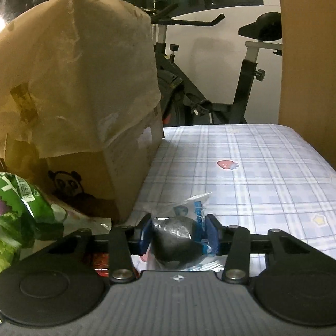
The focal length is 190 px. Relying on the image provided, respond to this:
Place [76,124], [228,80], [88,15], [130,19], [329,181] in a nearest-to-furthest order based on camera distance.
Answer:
1. [88,15]
2. [76,124]
3. [130,19]
4. [329,181]
5. [228,80]

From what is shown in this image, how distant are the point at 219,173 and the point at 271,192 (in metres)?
0.074

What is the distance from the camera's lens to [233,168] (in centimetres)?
25.8

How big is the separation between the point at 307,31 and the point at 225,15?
2.832ft

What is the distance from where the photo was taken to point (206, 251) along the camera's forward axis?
0.112m

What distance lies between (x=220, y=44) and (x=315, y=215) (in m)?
1.171

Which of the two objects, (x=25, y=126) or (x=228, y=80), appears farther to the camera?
(x=228, y=80)

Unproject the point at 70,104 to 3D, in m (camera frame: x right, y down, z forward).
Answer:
(-0.073, -0.047, 0.128)

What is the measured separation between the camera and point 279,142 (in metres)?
0.316

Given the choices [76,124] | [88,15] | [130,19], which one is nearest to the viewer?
[88,15]

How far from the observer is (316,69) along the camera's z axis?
0.289 metres

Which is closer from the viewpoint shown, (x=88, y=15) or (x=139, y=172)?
(x=88, y=15)

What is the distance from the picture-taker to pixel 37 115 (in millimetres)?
137

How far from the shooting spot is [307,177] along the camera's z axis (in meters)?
0.220

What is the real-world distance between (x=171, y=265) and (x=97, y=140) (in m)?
0.104

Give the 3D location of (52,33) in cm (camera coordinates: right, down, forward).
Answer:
(-8.4, -9.6, 9.6)

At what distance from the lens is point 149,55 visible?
232 mm

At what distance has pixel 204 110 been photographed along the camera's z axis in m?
0.782

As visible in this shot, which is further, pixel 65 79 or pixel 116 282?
pixel 65 79

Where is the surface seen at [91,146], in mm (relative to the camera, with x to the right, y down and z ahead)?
(-61, -17, 146)

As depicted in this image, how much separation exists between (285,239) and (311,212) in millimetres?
142

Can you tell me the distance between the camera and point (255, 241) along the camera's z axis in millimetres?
82

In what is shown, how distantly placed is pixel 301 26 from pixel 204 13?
96.6cm
